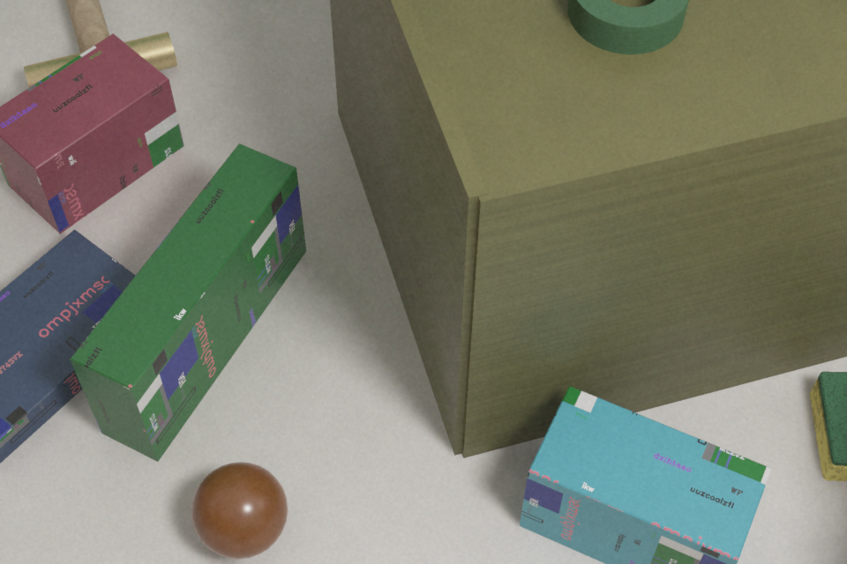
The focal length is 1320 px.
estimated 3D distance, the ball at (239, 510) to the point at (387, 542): 10.0 centimeters
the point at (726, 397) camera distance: 85.8 centimeters
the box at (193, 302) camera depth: 78.4 centimeters
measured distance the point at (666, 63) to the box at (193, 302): 31.1 centimeters
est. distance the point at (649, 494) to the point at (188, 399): 29.5 centimeters
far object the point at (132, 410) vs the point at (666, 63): the point at (132, 410)
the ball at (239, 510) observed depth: 75.4 centimeters
